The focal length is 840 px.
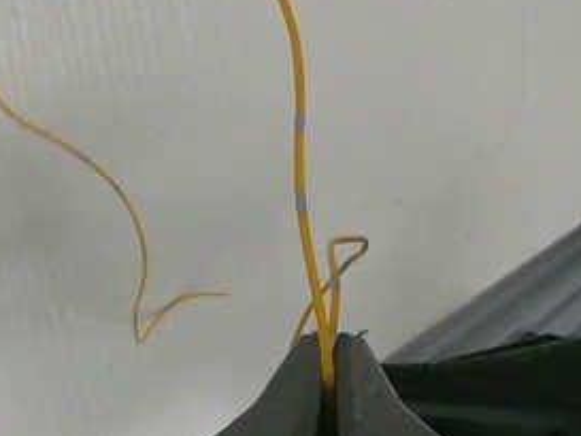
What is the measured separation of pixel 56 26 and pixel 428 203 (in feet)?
0.776

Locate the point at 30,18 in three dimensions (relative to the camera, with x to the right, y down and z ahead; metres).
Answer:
(-0.086, -0.066, 0.285)

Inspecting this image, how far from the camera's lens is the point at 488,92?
0.489 meters

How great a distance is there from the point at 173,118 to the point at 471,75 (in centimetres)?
21.1

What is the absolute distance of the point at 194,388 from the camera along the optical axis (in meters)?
0.353

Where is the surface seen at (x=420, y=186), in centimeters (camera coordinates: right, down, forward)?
(7.1, -1.7, 45.2)

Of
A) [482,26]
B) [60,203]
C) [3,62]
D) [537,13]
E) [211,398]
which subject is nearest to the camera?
[3,62]

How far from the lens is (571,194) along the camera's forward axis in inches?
22.92

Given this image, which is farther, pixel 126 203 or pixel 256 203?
pixel 256 203

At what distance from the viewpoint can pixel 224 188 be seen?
35.2 centimetres

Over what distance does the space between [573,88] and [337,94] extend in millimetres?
241

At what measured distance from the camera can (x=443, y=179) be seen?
18.41 inches

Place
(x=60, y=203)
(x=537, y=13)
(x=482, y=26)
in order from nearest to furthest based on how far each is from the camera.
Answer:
(x=60, y=203), (x=482, y=26), (x=537, y=13)

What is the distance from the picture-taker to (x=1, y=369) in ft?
0.952

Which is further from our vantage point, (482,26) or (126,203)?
(482,26)

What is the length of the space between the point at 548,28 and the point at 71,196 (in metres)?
0.351

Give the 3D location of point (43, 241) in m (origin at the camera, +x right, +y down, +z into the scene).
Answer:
(-0.086, 0.008, 0.296)

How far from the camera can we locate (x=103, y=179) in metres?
0.311

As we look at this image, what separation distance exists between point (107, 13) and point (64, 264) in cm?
9.1

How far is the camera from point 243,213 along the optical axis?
36.2 cm

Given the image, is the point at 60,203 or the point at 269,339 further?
the point at 269,339

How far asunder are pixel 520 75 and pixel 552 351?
379 millimetres

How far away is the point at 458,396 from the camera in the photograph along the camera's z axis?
16.7 centimetres
